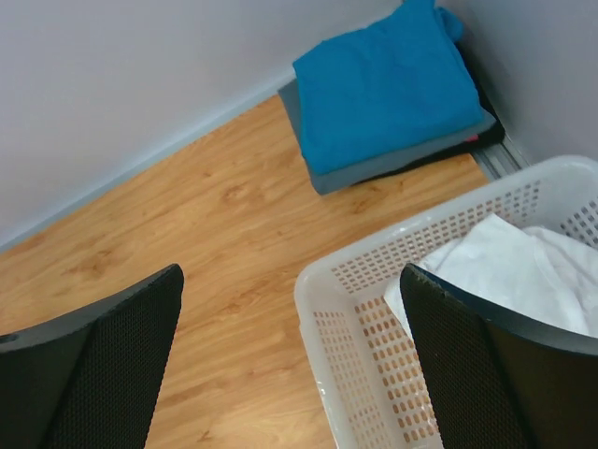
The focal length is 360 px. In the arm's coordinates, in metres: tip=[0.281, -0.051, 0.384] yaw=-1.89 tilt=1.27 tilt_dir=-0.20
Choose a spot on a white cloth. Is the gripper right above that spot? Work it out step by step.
White cloth: pixel (534, 271)
Going straight down, the gripper lands at: (397, 336)
Error right in the image ≈ 0.159 m
Error up in the image ≈ 0.059 m
Image right, in the arm's axes = (cos(yaw), sin(yaw)) = (cos(-1.89), sin(-1.89)) = (-0.314, -0.949)
Image up, in the arm's axes = (-sin(yaw), cos(yaw)) = (0.949, -0.314)
Move = error right × image right + error up × image up = 0.159 × (-0.314, -0.949) + 0.059 × (0.949, -0.314) = (0.006, -0.169) m
New position = tip + move = (0.281, -0.051) + (0.006, -0.169) = (0.287, -0.220) m
Length of the move = √(0.006² + (-0.169)²) = 0.169 m
Lined up (within 0.02 m)? 0.169 ≥ 0.02, so no
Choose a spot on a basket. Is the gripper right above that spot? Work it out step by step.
Basket: pixel (362, 354)
Going straight down, the gripper lands at: (397, 336)
Error right in the image ≈ -0.044 m
Error up in the image ≈ -0.022 m
Image right, in the arm's axes = (cos(yaw), sin(yaw)) = (cos(-1.89), sin(-1.89)) = (-0.314, -0.949)
Image up, in the arm's axes = (-sin(yaw), cos(yaw)) = (0.949, -0.314)
Move = error right × image right + error up × image up = -0.044 × (-0.314, -0.949) + (-0.022) × (0.949, -0.314) = (-0.007, 0.049) m
New position = tip + move = (0.281, -0.051) + (-0.007, 0.049) = (0.274, -0.002) m
Length of the move = √((-0.007)² + 0.049²) = 0.049 m
Lined up (within 0.02 m)? 0.049 ≥ 0.02, so no
